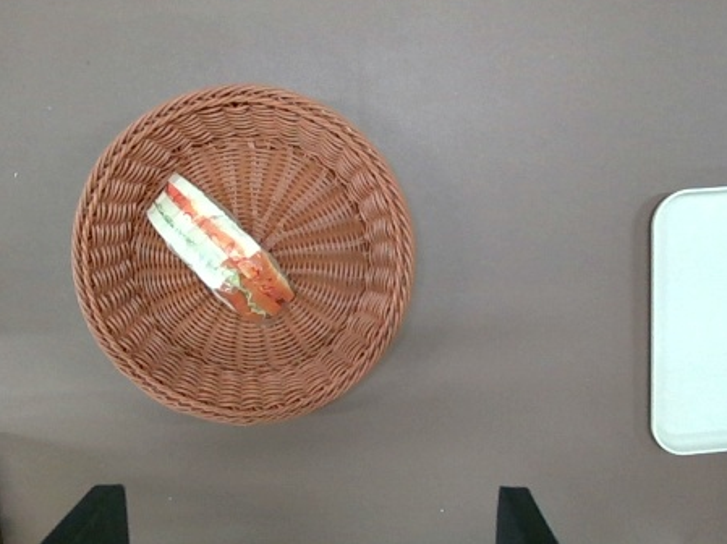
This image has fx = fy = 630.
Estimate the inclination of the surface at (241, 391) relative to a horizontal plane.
About 59°.

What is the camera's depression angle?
About 83°.

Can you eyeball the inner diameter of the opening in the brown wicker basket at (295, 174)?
About 27.3 cm.

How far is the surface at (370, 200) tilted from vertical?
About 37°.

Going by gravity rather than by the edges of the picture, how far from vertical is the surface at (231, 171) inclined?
About 89°.

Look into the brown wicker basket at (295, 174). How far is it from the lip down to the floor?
About 4.8 cm.

